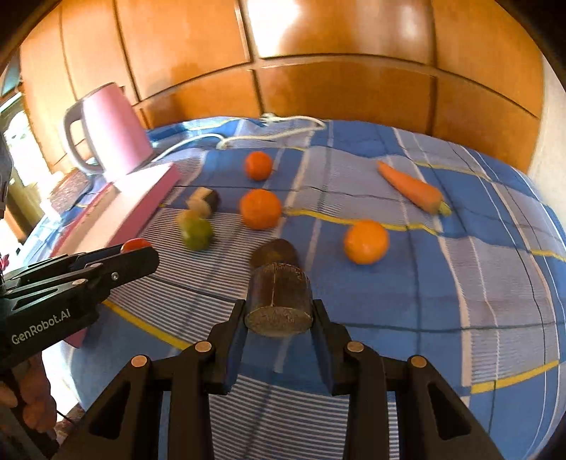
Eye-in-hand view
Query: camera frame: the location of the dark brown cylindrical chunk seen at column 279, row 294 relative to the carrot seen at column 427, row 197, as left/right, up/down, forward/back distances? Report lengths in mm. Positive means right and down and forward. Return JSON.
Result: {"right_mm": -161, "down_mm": 76, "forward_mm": -90}
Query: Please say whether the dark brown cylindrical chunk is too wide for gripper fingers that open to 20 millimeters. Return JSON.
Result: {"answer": true}
